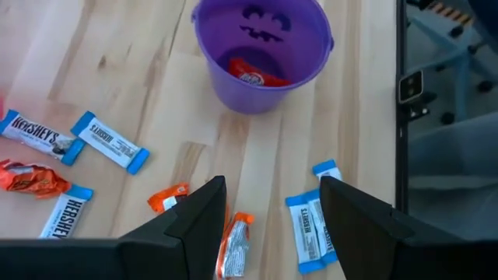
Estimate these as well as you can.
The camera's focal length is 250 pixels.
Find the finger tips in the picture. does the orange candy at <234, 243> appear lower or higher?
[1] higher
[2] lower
[2]
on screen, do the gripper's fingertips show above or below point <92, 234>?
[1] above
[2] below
[1]
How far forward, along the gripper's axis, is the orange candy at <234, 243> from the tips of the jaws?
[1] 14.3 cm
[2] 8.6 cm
[1]
